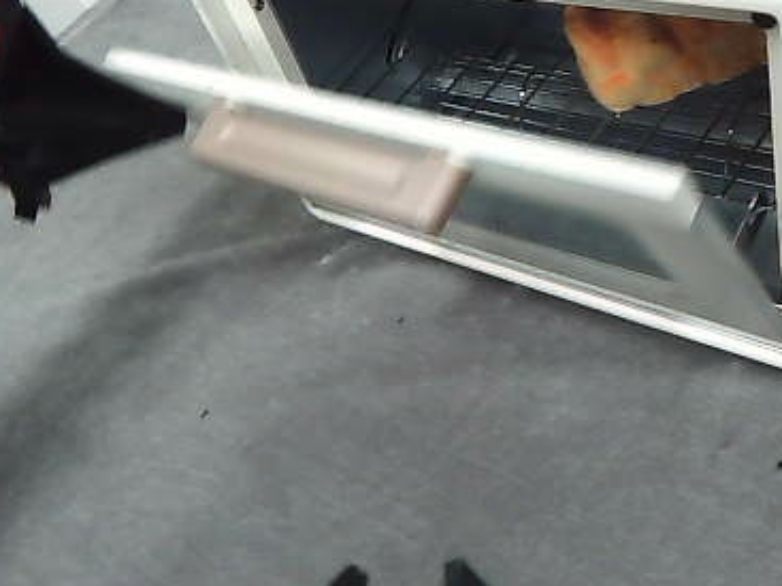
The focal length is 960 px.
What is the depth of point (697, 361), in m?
0.452
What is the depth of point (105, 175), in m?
0.727
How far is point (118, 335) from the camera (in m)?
0.604
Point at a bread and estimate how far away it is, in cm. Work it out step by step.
Pixel: (659, 54)
Endpoints: (574, 57), (750, 71)
Size in pixels = √((750 - 574)² + (71 - 57)²) = 177 px
Real size ≈ 6.7 cm
Depth = focal length · real size / size in pixels = 960 · 6.7 / 177 = 36.3 cm
